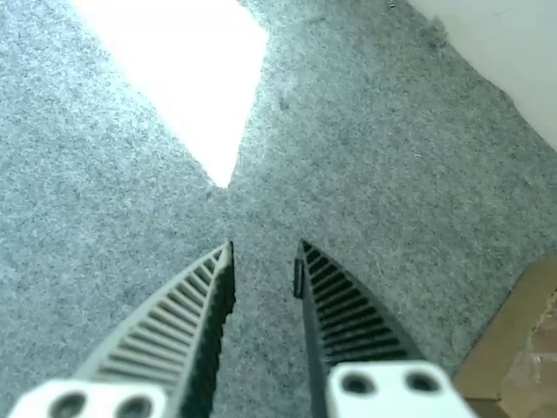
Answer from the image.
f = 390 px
The depth of point <236, 148> is 28.3 cm.
In camera coordinates, point <461, 375> has a depth of 26.7 cm.
The distance from the camera to point <159, 244> is 24.5 cm.
